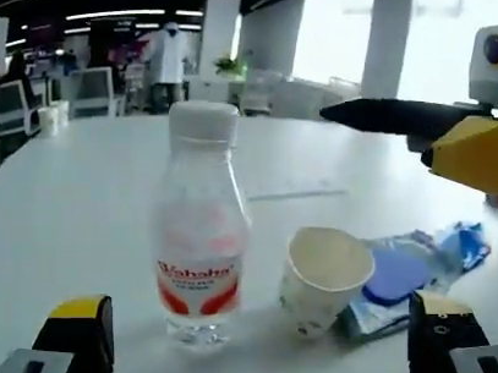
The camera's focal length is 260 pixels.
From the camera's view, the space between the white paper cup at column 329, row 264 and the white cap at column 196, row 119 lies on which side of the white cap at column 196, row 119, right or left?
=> right
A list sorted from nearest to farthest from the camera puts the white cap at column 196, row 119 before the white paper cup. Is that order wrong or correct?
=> correct
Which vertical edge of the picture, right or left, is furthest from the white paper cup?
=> left
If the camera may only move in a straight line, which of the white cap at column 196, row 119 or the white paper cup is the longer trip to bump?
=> the white paper cup
